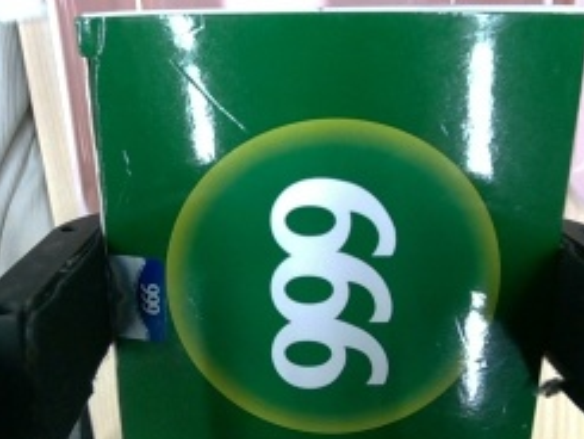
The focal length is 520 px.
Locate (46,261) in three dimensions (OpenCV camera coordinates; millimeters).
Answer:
(-36, 6, 75)

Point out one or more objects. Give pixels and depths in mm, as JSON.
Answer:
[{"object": "glossy green box", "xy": [330, 254], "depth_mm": 80}]

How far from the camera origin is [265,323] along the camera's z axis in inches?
3.29

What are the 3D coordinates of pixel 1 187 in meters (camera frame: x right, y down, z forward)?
(-0.208, -0.023, 0.361)

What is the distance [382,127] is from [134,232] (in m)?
0.04

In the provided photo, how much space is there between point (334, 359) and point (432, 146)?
0.04m

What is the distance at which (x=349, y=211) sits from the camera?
79mm

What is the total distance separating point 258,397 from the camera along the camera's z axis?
0.285 feet

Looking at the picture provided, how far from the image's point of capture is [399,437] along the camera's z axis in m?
0.09

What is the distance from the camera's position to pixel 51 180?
11.73 inches

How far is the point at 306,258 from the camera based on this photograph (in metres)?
0.08

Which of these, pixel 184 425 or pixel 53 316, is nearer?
pixel 53 316

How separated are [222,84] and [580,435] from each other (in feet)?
1.26

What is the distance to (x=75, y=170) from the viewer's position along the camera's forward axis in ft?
0.97

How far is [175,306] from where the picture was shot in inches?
3.31

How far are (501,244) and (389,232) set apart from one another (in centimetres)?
1.7
